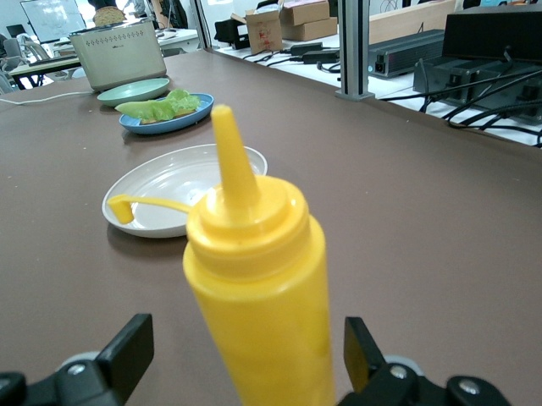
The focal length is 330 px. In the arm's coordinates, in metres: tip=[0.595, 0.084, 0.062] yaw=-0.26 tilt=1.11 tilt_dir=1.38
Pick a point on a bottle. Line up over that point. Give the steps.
Bottle: at (255, 258)
Going straight down, the gripper lands at: (272, 392)
Error right in the picture ≈ 0.016 m (as if seen from straight overhead; perspective puts the point's pixel left of the landing spot)
Error up in the picture ≈ -0.038 m (as if seen from straight overhead; perspective puts the point's pixel above the landing spot)
Picture right, in the arm's axes = (cos(yaw), sin(yaw)) = (cos(-0.26), sin(-0.26)) = (0.966, -0.257)
Picture up, in the arm's axes = (-sin(yaw), cos(yaw)) = (0.257, 0.966)
Move = error right * picture right + error up * picture up = 0.016 * (0.966, -0.257) + (-0.038) * (0.257, 0.966) = (0.006, -0.041) m
Goal = tip + move = (0.595, 0.084) + (0.006, -0.041) = (0.601, 0.043) m
Distance to move = sqrt(0.006^2 + (-0.041)^2) = 0.041 m
Lined up already (within 0.02 m)? 0.041 >= 0.02, so no
